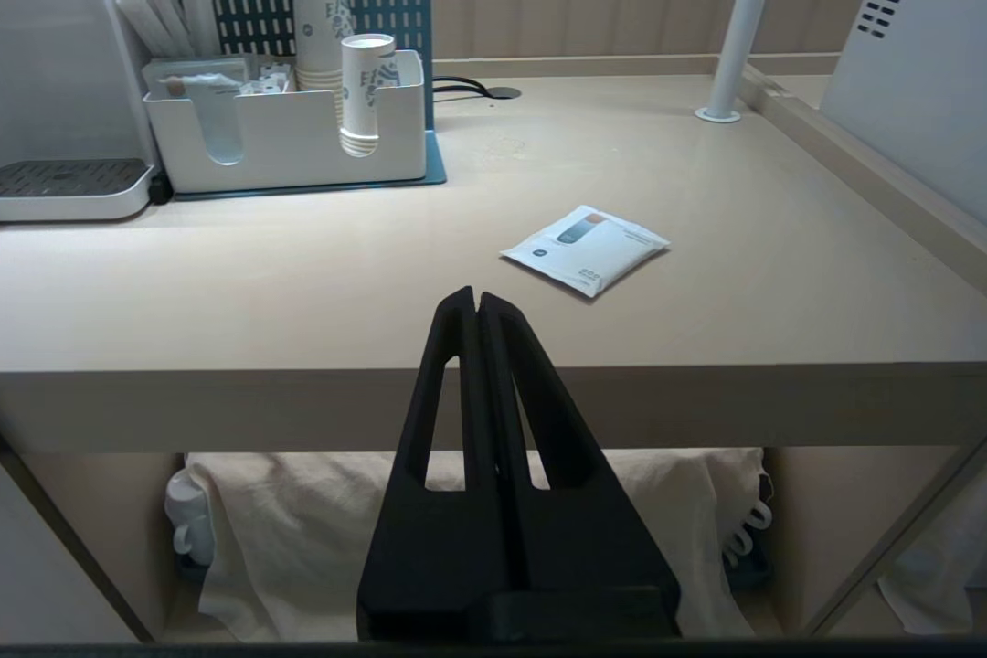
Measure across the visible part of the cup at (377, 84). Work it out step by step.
Real span ≈ 5.5 cm
Opposite edges: (343, 86), (398, 84)
Span in the image = √((398 − 343)² + (86 − 84)²) = 55 px
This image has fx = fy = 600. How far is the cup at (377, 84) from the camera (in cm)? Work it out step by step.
Distance = focal length × real span / span in the image = 600 × 5.5 / 55 = 60.0 cm
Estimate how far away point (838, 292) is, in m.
0.481
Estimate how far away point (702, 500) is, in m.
0.700
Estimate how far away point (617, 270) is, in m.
0.501
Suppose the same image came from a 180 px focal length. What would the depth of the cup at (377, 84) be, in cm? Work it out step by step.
Distance = focal length × real span / span in the image = 180 × 5.5 / 55 = 18.0 cm
